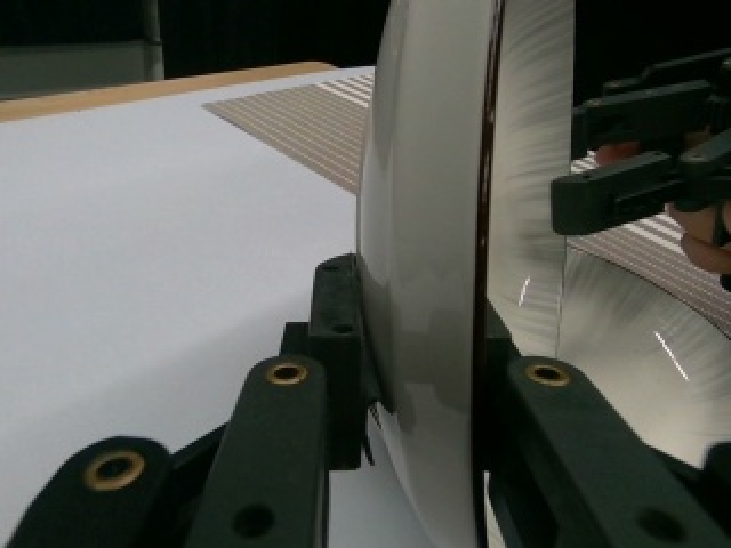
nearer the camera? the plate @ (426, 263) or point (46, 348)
the plate @ (426, 263)
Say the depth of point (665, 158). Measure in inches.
roughly 7.3 inches
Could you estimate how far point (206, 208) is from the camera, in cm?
roughly 32.7 centimetres
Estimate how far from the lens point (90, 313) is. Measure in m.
roughly 0.236 metres
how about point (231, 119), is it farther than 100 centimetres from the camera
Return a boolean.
false
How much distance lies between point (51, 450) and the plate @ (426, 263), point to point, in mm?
roughly 178 millimetres
